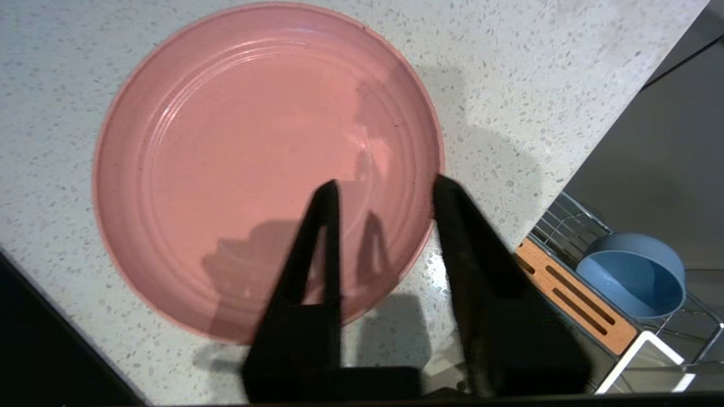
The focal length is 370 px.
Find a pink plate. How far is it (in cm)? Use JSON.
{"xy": [275, 103], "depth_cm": 23.6}
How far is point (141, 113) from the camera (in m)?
0.224
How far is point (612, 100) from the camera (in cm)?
22.6
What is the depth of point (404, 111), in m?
0.226
